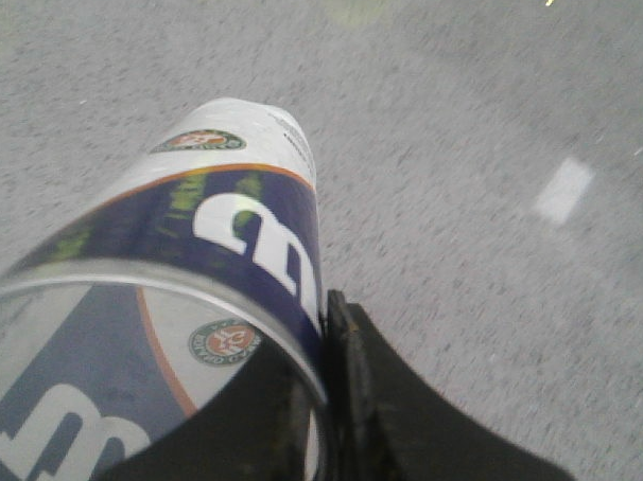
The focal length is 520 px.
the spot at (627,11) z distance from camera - 47 centimetres
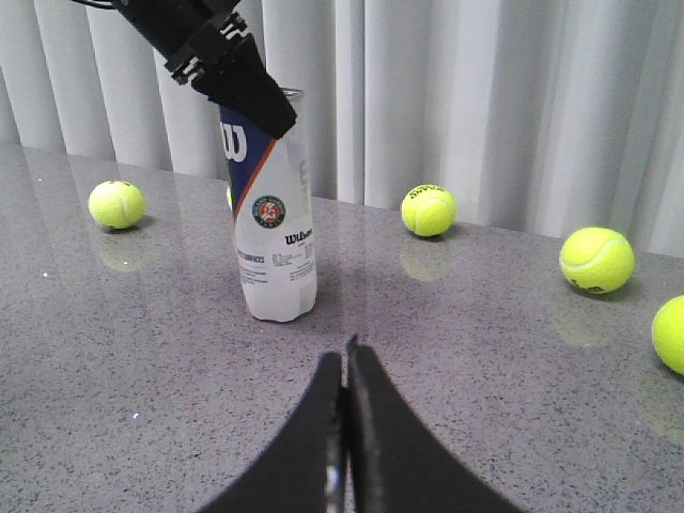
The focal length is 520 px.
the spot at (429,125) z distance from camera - 73 centimetres
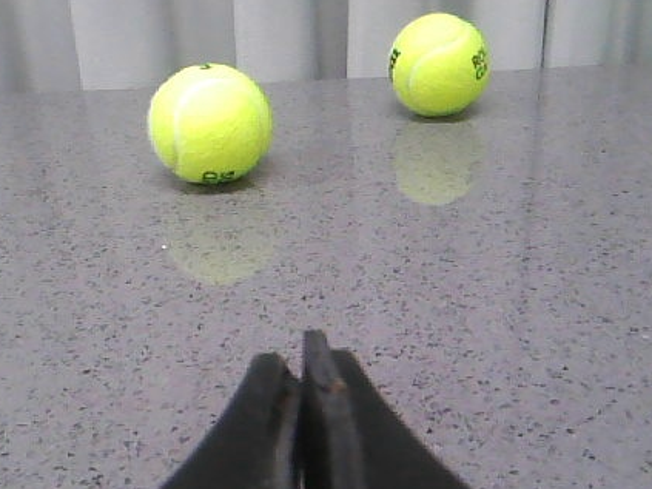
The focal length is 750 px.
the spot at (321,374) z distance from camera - 11 centimetres
